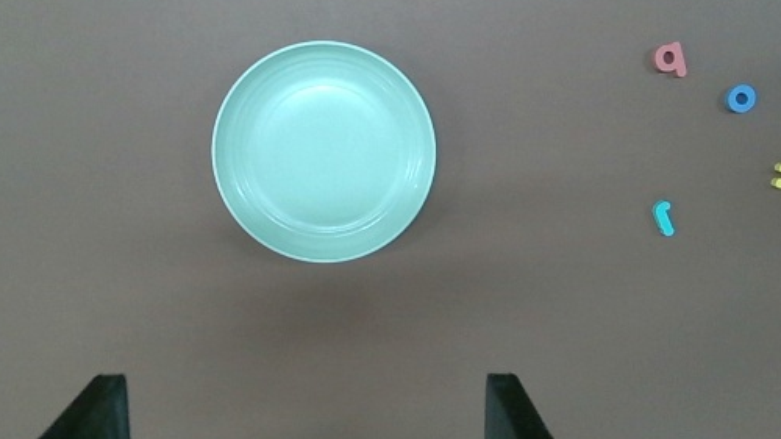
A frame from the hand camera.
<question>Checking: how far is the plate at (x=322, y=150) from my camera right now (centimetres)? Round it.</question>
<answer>55 cm</answer>
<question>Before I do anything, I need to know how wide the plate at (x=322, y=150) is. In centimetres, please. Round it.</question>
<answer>20 cm</answer>
